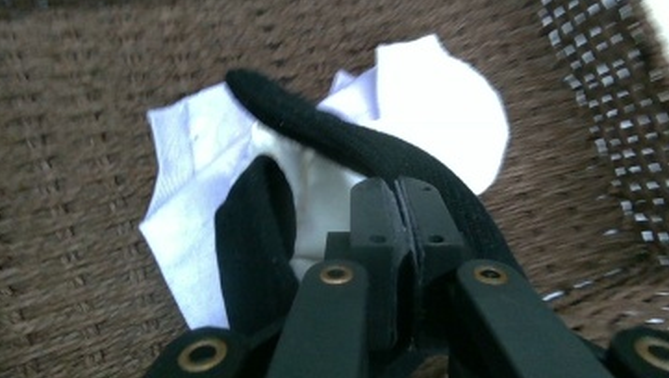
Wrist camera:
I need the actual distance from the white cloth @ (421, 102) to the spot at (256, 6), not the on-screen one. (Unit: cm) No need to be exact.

Around 12 centimeters, point to point.

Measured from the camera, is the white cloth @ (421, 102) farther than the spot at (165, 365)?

Yes.

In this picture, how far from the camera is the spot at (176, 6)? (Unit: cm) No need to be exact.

It's about 23 centimeters away.

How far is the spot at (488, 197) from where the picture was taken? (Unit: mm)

That's 244 millimeters.

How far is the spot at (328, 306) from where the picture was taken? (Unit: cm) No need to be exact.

Maybe 6 centimeters.

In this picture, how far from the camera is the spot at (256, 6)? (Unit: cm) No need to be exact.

24 centimeters from the camera.

